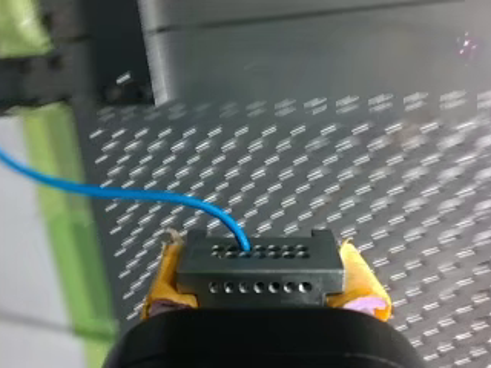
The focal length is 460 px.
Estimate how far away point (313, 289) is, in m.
0.111
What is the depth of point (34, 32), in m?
0.343
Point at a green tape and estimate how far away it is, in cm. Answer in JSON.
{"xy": [14, 26], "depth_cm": 34.5}
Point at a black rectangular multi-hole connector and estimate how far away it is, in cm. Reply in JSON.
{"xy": [287, 273], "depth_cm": 11.0}
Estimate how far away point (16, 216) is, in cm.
41.3
